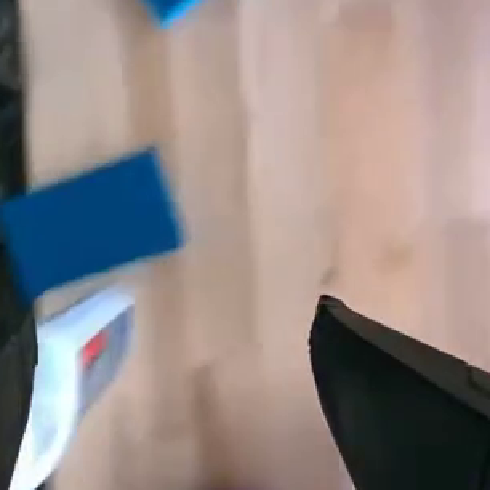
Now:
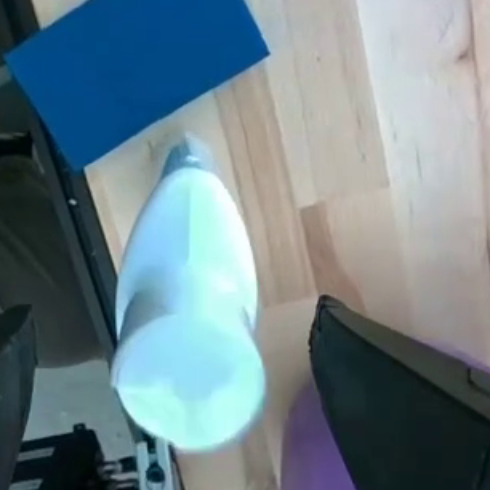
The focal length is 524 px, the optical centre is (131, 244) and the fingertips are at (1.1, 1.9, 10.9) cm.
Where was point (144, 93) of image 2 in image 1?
[92, 252]
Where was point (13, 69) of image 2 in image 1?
[5, 216]
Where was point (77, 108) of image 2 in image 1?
[43, 251]
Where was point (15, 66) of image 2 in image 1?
[7, 214]
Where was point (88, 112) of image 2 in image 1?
[50, 256]
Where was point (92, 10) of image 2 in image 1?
[68, 187]
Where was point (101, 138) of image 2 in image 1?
[57, 273]
